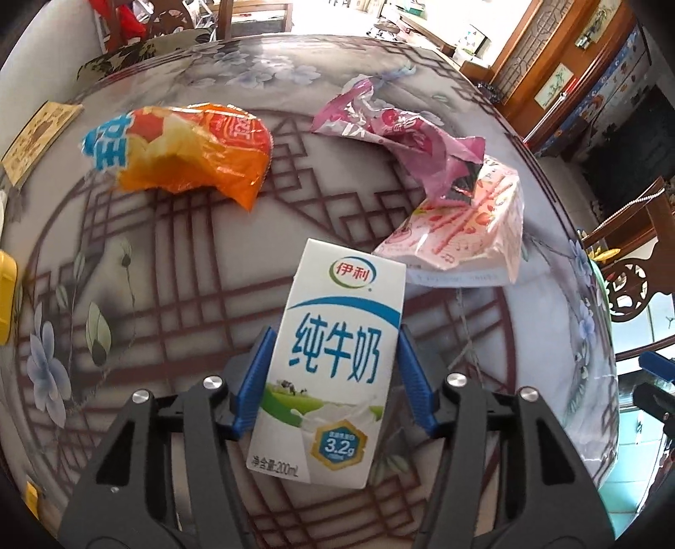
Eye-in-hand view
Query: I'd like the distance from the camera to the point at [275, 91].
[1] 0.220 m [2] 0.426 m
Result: [1] 0.220 m
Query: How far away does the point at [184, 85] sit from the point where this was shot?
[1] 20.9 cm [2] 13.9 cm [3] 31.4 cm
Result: [1] 20.9 cm
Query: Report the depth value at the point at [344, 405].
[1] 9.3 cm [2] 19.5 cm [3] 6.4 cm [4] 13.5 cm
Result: [1] 9.3 cm
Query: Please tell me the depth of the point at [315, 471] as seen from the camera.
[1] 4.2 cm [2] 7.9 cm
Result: [2] 7.9 cm
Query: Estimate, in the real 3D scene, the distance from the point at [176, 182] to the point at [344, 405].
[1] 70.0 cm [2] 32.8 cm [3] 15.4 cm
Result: [3] 15.4 cm
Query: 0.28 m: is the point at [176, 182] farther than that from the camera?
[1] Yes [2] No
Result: [2] No
